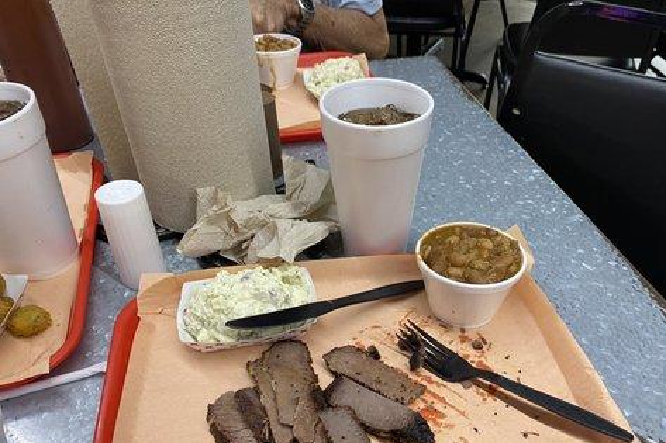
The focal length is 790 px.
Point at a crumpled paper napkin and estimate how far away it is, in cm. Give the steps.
Position in the image: (265, 218)
Edge pixels: (179, 244), (333, 198)
Span in the image = sqrt((333 - 179)^2 + (244 - 198)^2) = 161 px
Real span ≈ 14.4 cm
Distance from the camera = focal length * real span / span in the image = 790 * 14.4 / 161 = 70.7 cm
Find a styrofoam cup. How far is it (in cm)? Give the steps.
Position in the image: (375, 162)
Edge pixels: (373, 253), (376, 79)
Span in the image = sqrt((376 - 373)^2 + (253 - 79)^2) = 174 px
Real span ≈ 14.7 cm
Distance from the camera = focal length * real span / span in the image = 790 * 14.7 / 174 = 66.7 cm
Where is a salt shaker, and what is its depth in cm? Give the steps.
Position in the image: (130, 229)
Edge pixels: (116, 182), (137, 287)
Span in the image = sqrt((137 - 116)^2 + (287 - 182)^2) = 107 px
Real span ≈ 9.1 cm
Distance from the camera = focal length * real span / span in the image = 790 * 9.1 / 107 = 67.2 cm
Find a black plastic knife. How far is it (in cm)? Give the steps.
Position in the image: (323, 307)
Edge pixels: (227, 326), (424, 283)
Span in the image = sqrt((424 - 227)^2 + (326 - 283)^2) = 202 px
Real span ≈ 16.1 cm
Distance from the camera = focal length * real span / span in the image = 790 * 16.1 / 202 = 63.0 cm
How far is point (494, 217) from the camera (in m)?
0.806
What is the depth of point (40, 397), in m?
0.623
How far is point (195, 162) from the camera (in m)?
0.699
